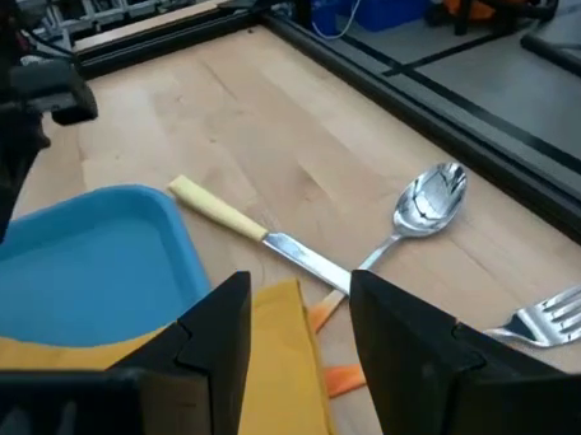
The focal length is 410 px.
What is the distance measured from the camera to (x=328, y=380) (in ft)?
0.767

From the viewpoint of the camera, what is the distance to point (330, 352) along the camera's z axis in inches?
9.72

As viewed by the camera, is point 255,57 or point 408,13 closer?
point 255,57

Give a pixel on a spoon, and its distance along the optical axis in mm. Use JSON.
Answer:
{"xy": [424, 207], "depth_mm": 299}

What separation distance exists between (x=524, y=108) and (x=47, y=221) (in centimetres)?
198.8

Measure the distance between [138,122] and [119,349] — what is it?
0.960 ft

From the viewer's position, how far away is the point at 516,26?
2.396 m

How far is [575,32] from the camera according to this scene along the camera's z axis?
2.240 meters

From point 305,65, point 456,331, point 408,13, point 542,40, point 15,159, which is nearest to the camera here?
point 456,331

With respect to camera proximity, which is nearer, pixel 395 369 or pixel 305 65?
pixel 395 369

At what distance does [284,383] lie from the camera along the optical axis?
0.661ft

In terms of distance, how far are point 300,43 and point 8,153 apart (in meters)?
0.394

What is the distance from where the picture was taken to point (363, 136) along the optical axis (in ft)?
1.294

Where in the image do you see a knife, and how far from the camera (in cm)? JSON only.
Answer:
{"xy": [258, 233], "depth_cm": 30.8}

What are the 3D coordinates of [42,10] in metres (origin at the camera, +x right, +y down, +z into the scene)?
(-1.105, -0.924, 1.736)

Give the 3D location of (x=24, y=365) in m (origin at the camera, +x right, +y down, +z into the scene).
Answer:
(-0.159, 0.089, 0.233)

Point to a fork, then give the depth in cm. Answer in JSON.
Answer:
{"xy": [570, 302], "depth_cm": 25.4}

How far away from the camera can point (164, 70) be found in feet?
1.814

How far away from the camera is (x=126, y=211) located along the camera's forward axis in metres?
0.340

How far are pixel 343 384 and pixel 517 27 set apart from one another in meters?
2.739
